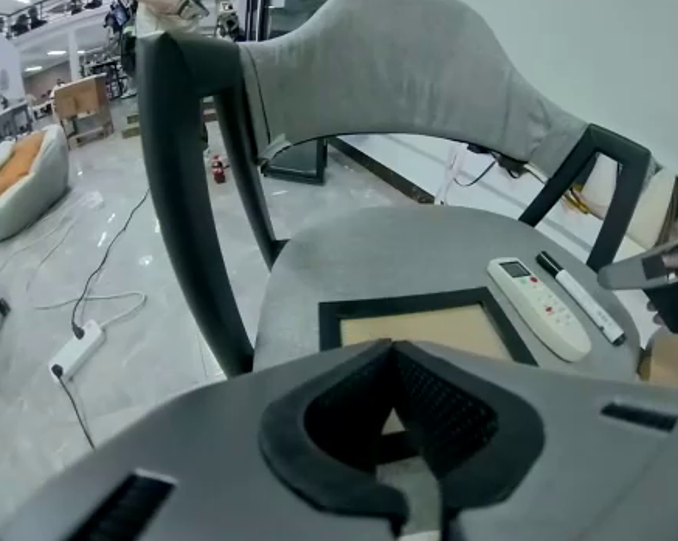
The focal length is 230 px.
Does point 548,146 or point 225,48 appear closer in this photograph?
point 225,48

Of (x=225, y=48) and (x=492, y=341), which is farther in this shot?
(x=492, y=341)

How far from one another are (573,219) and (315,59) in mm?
849

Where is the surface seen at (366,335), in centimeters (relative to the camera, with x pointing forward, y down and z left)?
(16.9, 4.7, -1.9)

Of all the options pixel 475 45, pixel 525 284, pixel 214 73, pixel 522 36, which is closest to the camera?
pixel 214 73

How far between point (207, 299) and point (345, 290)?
114 millimetres

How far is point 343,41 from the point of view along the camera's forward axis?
0.713 feet

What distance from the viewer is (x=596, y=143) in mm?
174

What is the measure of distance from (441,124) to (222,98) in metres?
0.35

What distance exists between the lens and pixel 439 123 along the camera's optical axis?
1.068ft

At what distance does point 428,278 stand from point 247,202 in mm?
198

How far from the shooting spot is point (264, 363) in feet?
0.56

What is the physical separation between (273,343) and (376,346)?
4.00 inches

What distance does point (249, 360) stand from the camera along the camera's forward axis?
0.575 feet

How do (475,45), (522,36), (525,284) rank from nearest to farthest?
(525,284)
(475,45)
(522,36)

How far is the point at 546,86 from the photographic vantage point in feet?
1.57

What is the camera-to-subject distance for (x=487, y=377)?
0.07m

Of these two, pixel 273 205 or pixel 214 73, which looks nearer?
pixel 214 73

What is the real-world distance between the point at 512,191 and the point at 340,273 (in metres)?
0.81

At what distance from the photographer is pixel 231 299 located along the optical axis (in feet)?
0.53

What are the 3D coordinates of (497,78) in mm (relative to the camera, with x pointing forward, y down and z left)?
(246, -320, -254)

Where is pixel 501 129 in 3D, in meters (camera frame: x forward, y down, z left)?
(0.289, -0.242, -0.276)

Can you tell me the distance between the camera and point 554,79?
0.44 m
